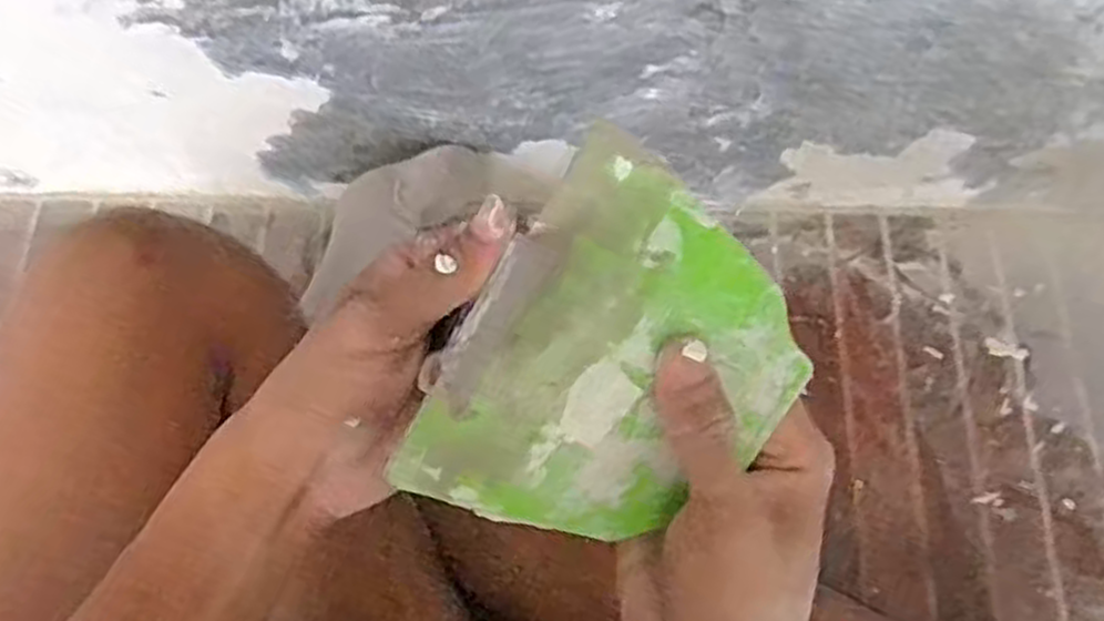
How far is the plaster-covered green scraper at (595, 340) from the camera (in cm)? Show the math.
Endpoints: (636, 138), (396, 488)
Actual size ≈ 13.3 cm
Size in the image = √((636 - 396)² + (488 - 138)²) = 424 px
Focal length ≈ 880 px
Distance from the camera = focal length · actual size / size in the image = 880 · 13.3 / 424 = 27.6 cm
